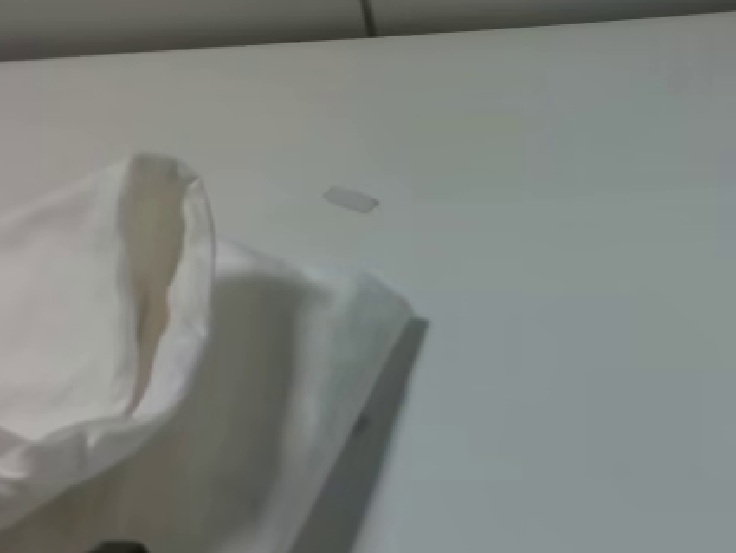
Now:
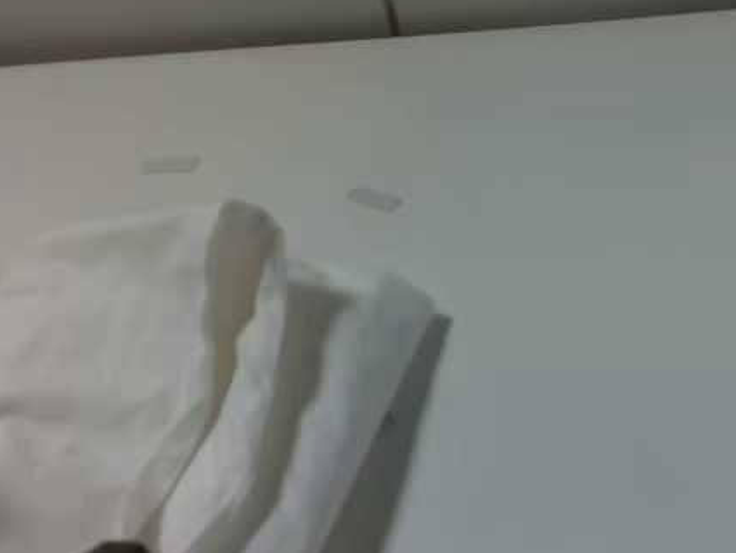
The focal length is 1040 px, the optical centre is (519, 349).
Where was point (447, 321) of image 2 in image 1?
[424, 324]
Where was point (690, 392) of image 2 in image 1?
[663, 394]
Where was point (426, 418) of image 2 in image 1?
[399, 419]
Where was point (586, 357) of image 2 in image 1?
[560, 359]
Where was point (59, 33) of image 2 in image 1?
[35, 30]
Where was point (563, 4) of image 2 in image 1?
[542, 6]
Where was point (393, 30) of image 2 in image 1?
[370, 30]
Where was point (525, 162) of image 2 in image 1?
[502, 163]
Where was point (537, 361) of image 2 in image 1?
[511, 362]
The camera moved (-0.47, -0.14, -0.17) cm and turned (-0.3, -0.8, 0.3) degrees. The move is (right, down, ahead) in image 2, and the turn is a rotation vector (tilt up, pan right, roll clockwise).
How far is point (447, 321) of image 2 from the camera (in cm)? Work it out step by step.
Same point in image 1: (424, 324)
Lens distortion: small
With the camera's turn undone = (424, 324) rotated by (0.3, 0.8, -0.3) degrees = (438, 319)
Parallax in x = 438 - 447 = -9 px, too small to triangulate
Estimated depth ≈ 47.2 cm
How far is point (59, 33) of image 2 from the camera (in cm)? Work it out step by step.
Same point in image 1: (35, 30)
Lens distortion: small
With the camera's turn undone = (35, 30) rotated by (0.3, 0.8, -0.3) degrees = (50, 29)
Parallax in x = 50 - 59 = -9 px, too small to triangulate
Estimated depth ≈ 66.8 cm
